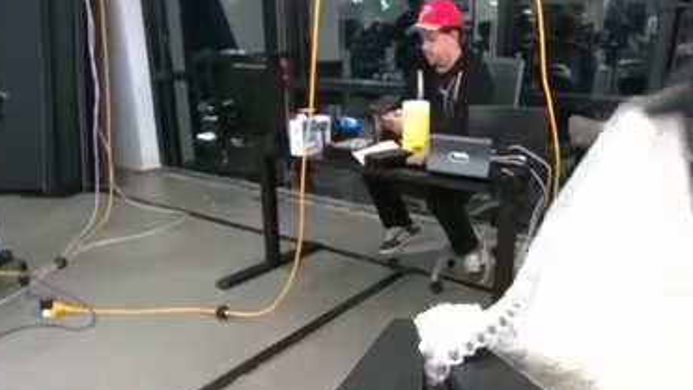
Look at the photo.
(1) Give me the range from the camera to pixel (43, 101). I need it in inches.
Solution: 175.9
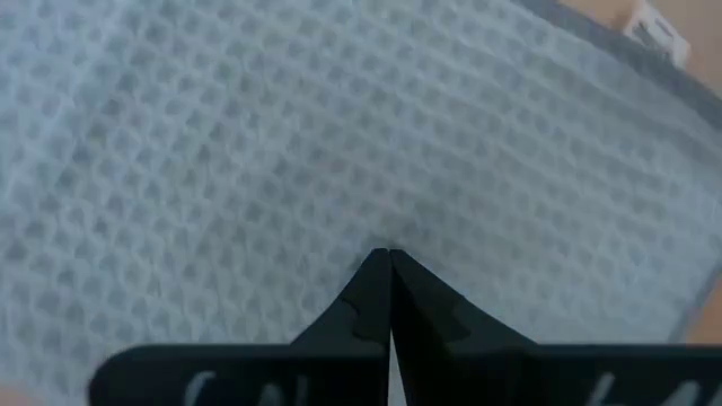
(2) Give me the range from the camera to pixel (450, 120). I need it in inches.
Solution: 4.5
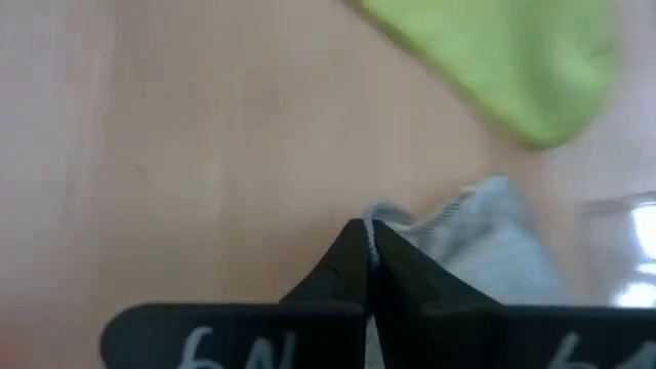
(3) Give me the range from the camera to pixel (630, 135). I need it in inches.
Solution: 9.1
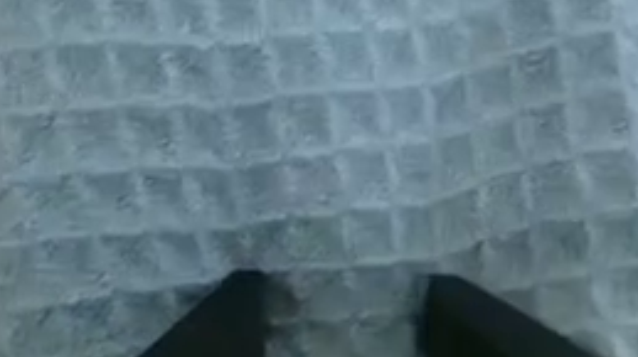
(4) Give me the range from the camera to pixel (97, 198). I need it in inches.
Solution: 4.0
